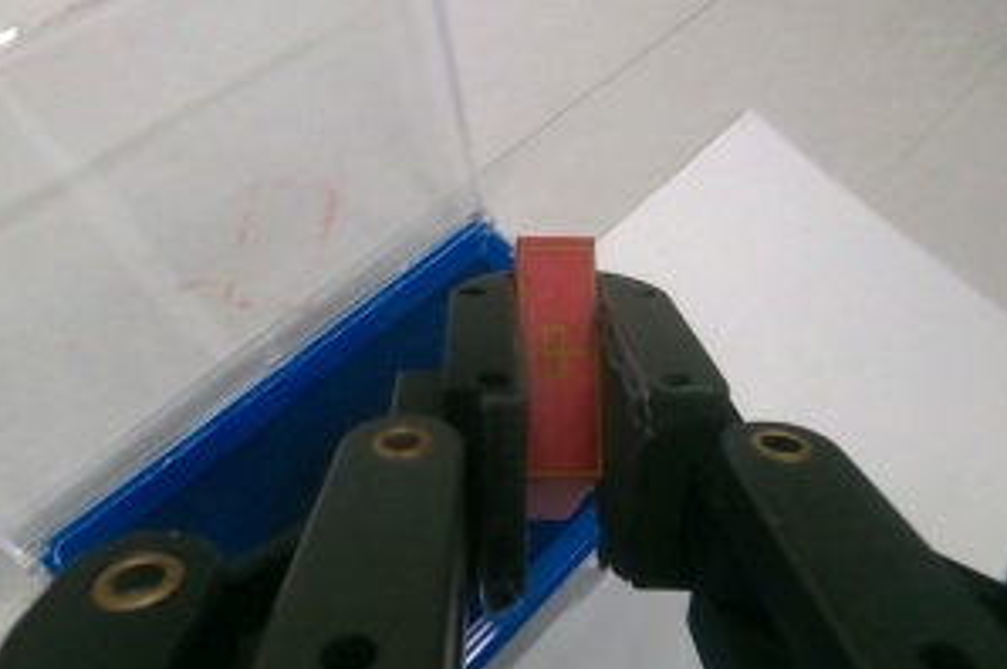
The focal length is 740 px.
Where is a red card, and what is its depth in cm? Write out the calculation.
Pixel: (555, 349)
Edge pixels: (554, 236), (564, 517)
Size in pixels = √((564 − 554)² + (517 − 236)²) = 281 px
Actual size ≈ 4.4 cm
Distance = focal length × actual size / size in pixels = 740 × 4.4 / 281 = 11.6 cm
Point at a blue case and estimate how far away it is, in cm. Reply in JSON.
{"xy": [295, 420], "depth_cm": 17.3}
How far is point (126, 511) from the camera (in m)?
0.16
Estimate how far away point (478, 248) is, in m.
0.20
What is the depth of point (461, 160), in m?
0.23
